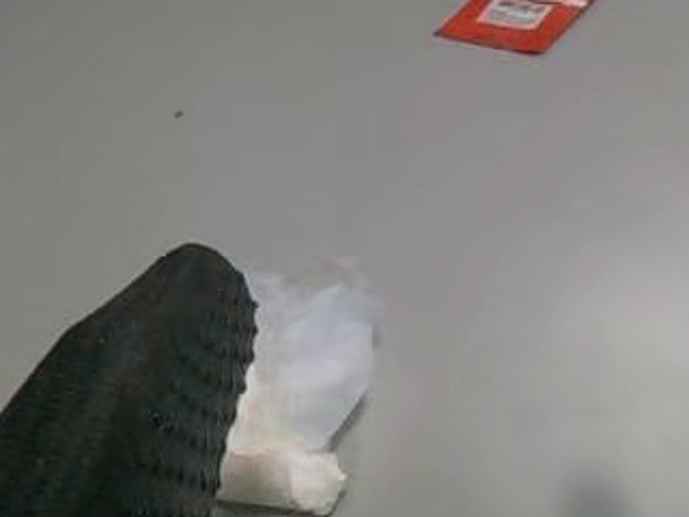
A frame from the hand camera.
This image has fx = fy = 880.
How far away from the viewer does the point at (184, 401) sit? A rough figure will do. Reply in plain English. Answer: The point at (184, 401) sits about 0.08 metres away.
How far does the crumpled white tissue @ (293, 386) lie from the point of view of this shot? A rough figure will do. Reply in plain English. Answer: 0.20 metres from the camera.
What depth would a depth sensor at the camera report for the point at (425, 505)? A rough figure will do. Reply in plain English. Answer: Roughly 0.19 metres from the viewpoint.
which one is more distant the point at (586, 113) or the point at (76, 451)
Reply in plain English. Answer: The point at (586, 113) is deeper.
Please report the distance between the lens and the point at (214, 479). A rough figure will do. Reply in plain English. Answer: About 0.09 metres from the camera.
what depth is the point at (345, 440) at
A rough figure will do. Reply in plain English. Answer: Approximately 0.21 metres.
